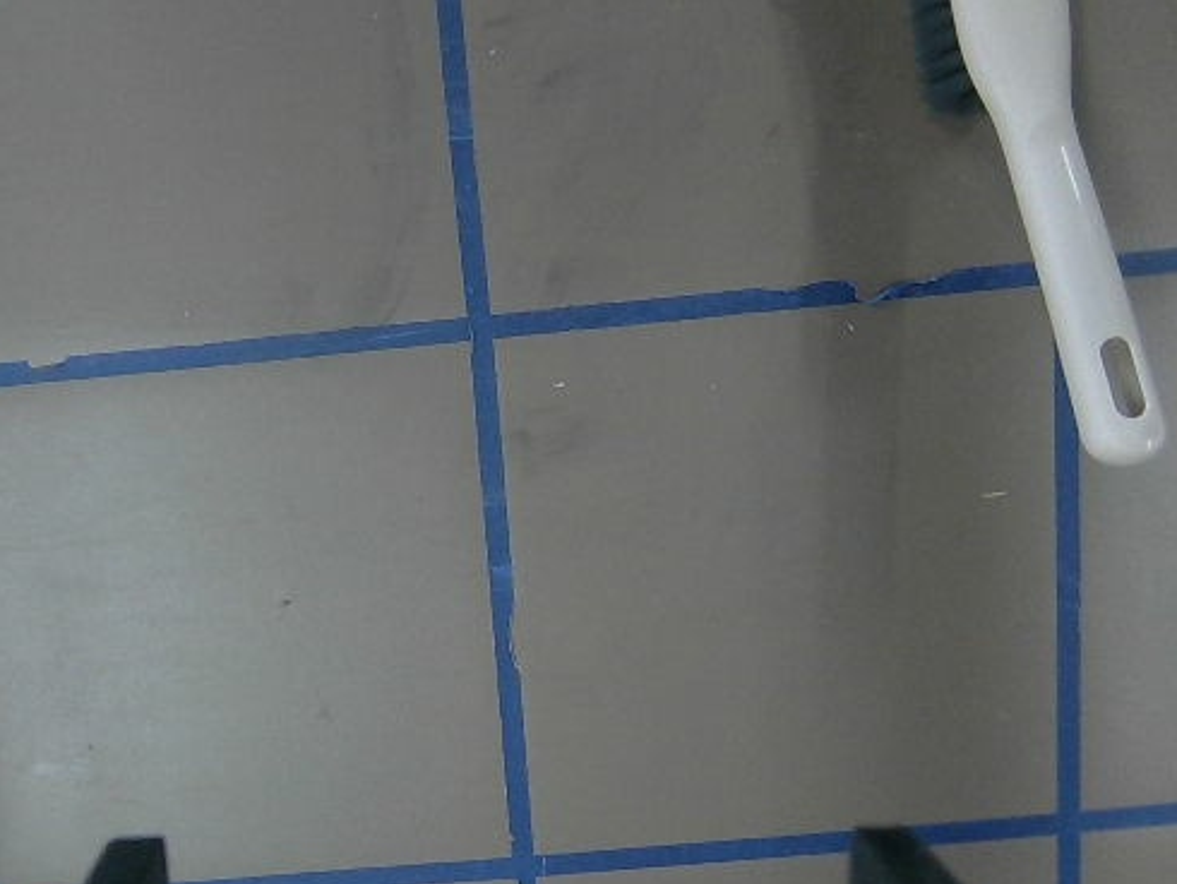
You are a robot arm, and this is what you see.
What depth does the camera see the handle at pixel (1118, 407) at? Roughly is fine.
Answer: 0.37 metres
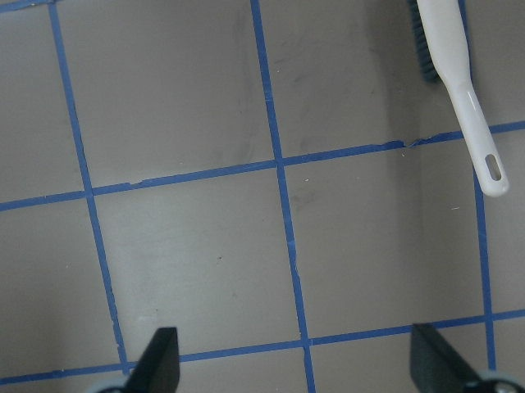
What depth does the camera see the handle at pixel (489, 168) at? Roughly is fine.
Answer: 0.38 metres
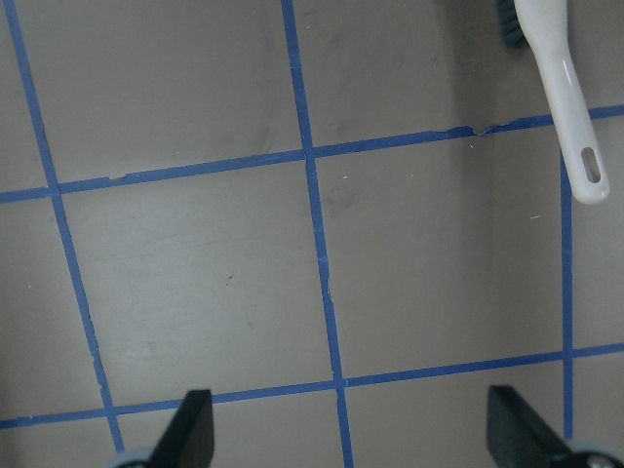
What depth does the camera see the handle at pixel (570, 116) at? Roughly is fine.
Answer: 0.34 metres
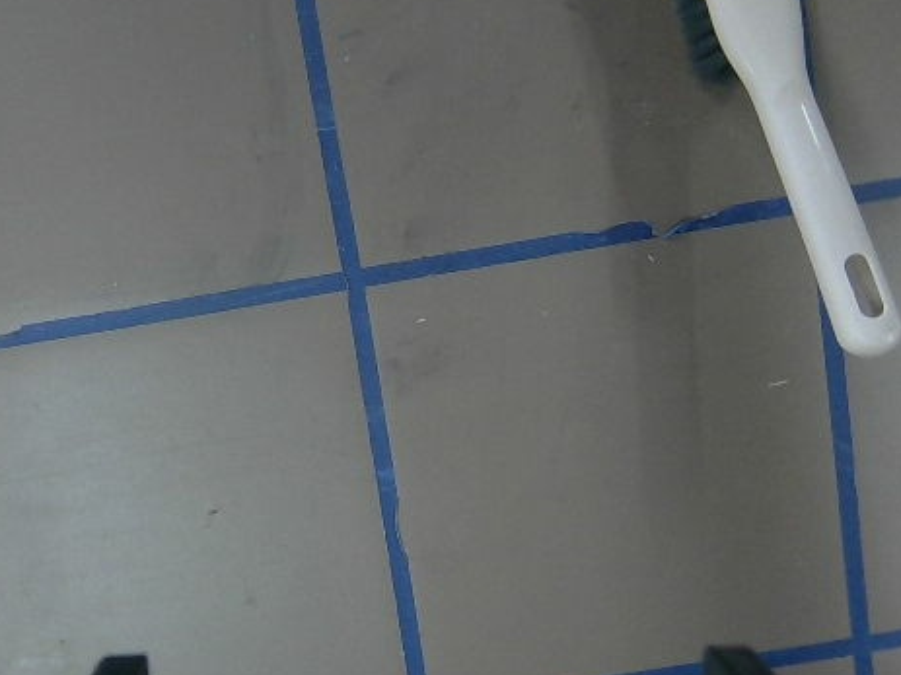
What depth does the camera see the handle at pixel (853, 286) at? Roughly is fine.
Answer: 0.38 metres
